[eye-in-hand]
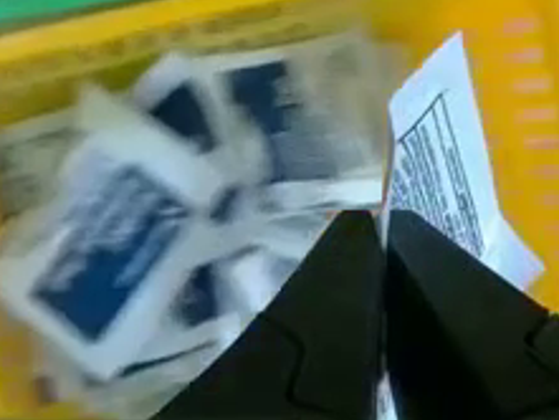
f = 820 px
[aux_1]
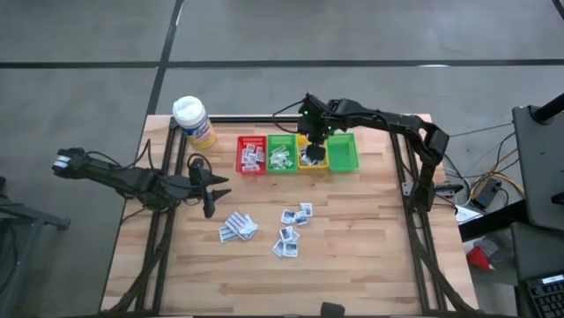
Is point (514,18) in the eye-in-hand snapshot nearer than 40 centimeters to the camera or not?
Yes
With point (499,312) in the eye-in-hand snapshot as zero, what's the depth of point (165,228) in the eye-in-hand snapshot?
10.2 centimeters farther.
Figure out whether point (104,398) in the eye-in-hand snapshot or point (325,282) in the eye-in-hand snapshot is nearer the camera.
Point (325,282) in the eye-in-hand snapshot.
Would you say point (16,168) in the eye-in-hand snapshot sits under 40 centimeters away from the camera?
Yes
